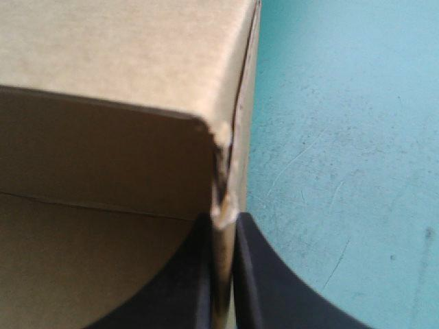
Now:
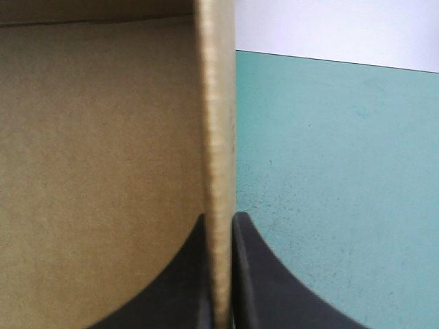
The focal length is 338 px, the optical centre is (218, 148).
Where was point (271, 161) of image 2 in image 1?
[400, 98]
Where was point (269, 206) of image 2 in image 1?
[406, 154]
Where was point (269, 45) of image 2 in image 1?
out of view
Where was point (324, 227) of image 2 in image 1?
out of view
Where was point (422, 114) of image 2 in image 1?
out of view
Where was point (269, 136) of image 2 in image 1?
[393, 70]
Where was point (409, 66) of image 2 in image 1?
out of view
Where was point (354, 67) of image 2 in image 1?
out of view
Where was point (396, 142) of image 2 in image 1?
out of view
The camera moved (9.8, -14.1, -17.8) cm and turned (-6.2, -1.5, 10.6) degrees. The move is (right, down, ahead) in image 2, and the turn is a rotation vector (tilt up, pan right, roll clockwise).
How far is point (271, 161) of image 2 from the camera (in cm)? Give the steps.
Same point in image 1: (400, 98)
Lens distortion: small
Without the rotation = (400, 98) rotated by (6.2, 1.5, -10.6) degrees = (400, 24)
Disparity in y = 24 − 161 = -137 px
Pixels from centre = 24 − 148 = -124 px
Depth = (focal length × move down − pixels from centre × move ahead) / disparity = (338 × (-14.1) − (-124) × (-17.8)) / (-137) = (-4765.8 − 2207.2) / (-137) = -6973 / (-137) = 50.9 cm
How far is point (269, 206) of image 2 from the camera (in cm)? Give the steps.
Same point in image 1: (406, 154)
Lens distortion: small
Without the rotation = (406, 154) rotated by (6.2, 1.5, -10.6) degrees = (414, 81)
Disparity in x = 414 − 269 = 145 px
Pixels from centre = 414 − 218 = 196 px
Depth = (focal length × move right − pixels from centre × move ahead) / disparity = (338 × 9.8 − 196 × (-17.8)) / 145 = (3312.4 − (-3488.8)) / 145 = 6801.2 / 145 = 46.9 cm
